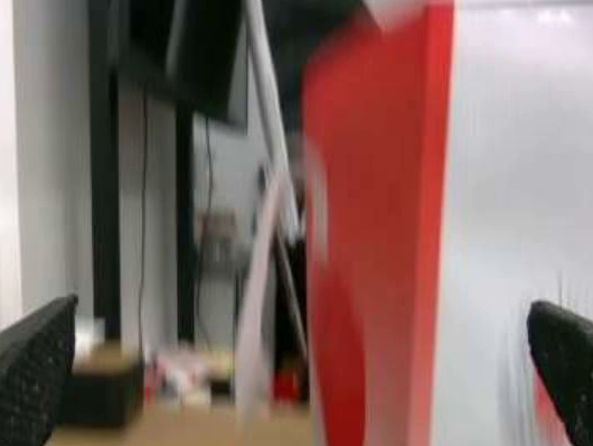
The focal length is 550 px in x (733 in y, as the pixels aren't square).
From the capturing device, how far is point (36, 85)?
2.884ft

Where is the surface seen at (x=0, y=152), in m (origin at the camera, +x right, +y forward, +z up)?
(-0.469, 0.832, 0.083)

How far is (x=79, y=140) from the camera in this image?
3.266ft

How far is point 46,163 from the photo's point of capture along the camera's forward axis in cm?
90.1

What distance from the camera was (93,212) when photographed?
941 millimetres

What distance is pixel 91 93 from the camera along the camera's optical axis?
952mm

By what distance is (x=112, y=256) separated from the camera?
950 mm

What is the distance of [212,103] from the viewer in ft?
3.949

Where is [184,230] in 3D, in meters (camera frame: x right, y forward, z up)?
(-0.294, 1.400, -0.017)

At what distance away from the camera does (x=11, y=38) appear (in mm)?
828

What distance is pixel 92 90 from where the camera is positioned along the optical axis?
0.952m
